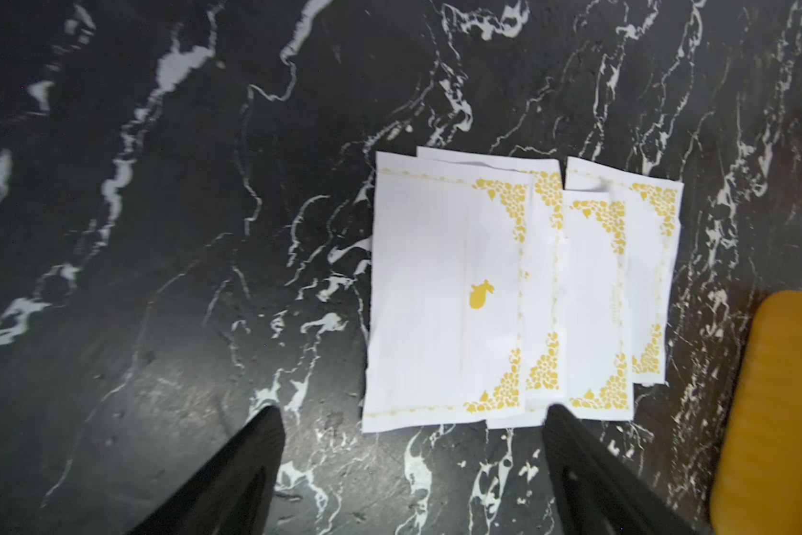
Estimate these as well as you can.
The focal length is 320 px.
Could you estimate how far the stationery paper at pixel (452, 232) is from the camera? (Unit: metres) 0.189
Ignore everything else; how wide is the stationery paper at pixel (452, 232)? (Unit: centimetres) 9.3
